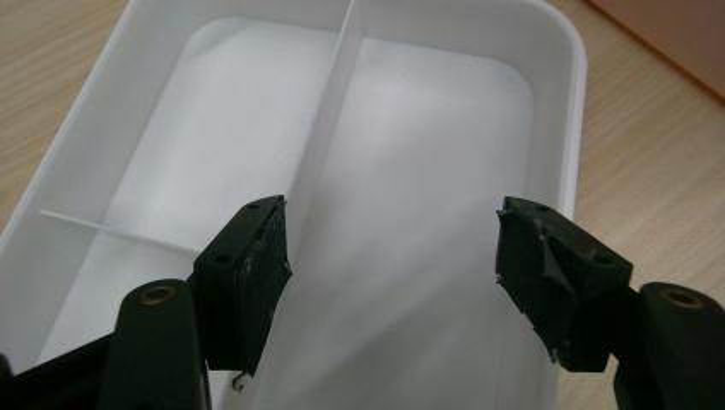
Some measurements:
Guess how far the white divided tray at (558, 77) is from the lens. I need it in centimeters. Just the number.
13.1
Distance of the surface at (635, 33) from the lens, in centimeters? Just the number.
14.7
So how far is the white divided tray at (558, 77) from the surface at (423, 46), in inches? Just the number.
2.1
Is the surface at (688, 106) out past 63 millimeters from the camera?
Yes
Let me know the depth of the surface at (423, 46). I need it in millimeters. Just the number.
155
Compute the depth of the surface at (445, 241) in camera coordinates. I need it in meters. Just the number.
0.130
